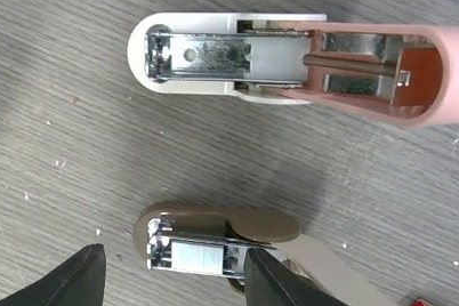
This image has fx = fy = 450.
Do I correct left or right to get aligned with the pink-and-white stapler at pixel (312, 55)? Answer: Right
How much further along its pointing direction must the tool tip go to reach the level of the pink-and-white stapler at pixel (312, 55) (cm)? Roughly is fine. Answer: Approximately 4 cm
